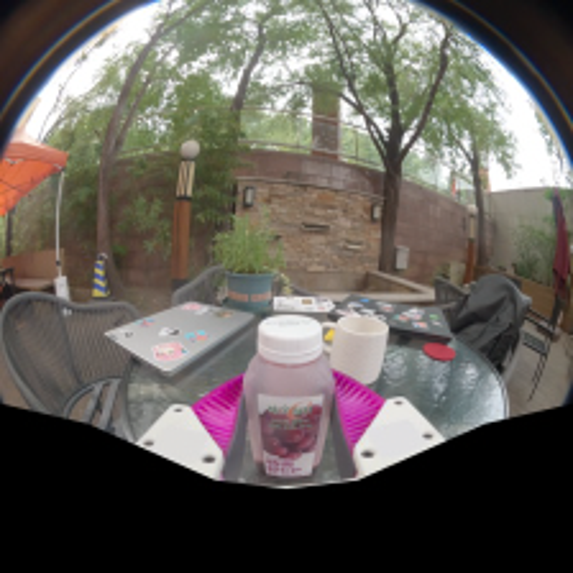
1. Any laptop in view? Reply YES or NO.
YES
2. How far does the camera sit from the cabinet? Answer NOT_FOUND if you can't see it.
NOT_FOUND
3. Point to a white mug. Answer NOT_FOUND if you can't see it.
(361, 344)
4. Please tell me the depth of point (372, 205) as seen from the camera.
~367 cm
5. Give the pixel coordinates of a potted plant. Answer NOT_FOUND if you can't see it.
(249, 257)
